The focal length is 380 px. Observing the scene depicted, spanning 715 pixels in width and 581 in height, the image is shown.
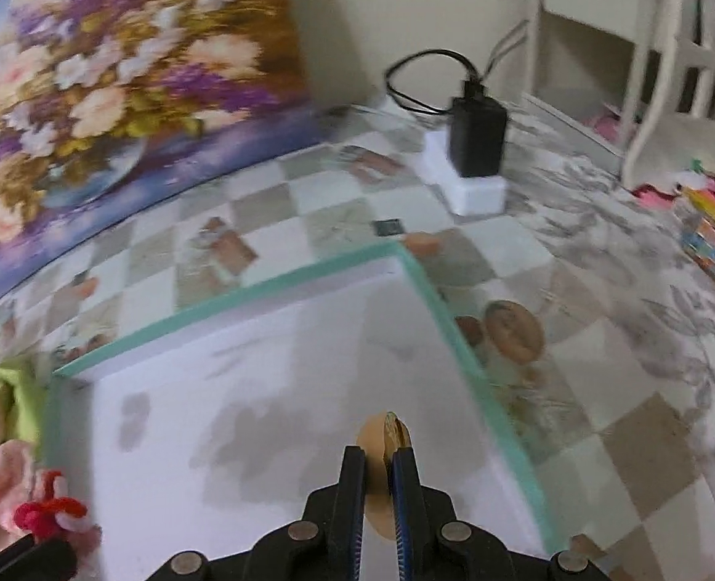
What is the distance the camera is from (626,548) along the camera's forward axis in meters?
0.139

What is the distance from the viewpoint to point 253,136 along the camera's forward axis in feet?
1.381

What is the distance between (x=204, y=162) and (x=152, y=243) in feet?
0.400

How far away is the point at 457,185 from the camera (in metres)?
0.319

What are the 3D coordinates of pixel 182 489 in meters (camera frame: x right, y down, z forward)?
(-0.112, 0.118, 0.193)

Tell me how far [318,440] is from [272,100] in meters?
0.381

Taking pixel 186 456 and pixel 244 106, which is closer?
pixel 186 456

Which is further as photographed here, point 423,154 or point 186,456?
point 423,154

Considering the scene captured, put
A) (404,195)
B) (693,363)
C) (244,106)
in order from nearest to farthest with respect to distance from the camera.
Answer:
(693,363)
(404,195)
(244,106)

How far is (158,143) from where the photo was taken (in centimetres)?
38.8

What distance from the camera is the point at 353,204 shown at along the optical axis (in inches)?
13.79

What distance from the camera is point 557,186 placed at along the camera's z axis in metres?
0.356

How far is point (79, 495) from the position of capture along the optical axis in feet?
0.629

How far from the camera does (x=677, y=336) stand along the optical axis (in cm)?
22.4

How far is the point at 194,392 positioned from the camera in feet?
0.779

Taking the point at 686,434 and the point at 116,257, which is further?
the point at 116,257

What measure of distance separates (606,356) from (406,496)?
0.213 metres

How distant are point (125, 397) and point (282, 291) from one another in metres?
0.147

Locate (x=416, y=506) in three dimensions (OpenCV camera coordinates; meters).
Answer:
(0.014, 0.052, 0.080)

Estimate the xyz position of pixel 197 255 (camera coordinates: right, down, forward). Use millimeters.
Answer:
(-150, -37, 333)

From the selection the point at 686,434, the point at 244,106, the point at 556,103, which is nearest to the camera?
the point at 686,434

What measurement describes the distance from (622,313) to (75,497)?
1.455 ft

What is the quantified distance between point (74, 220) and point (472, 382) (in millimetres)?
501
